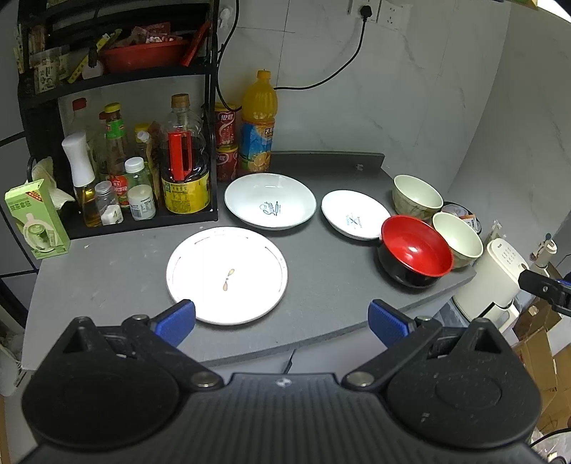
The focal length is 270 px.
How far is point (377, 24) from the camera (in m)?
0.500
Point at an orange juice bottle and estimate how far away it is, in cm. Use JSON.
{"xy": [260, 99], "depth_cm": 51.4}
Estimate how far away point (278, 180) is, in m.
0.630
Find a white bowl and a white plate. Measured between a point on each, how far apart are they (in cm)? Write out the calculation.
White bowl: pixel (466, 247), depth ~ 53.9 cm
White plate: pixel (232, 273), depth ~ 44.4 cm
Gap in the image plane ~ 53.5 cm
Depth gap = 53.9 - 44.4 = 9.5 cm
Total distance = sqrt(gap in the image plane**2 + depth gap**2) = sqrt(53.5**2 + 9.5**2) = 54.3 cm
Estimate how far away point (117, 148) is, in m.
0.418
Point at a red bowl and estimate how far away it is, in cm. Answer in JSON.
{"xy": [411, 240], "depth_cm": 52.7}
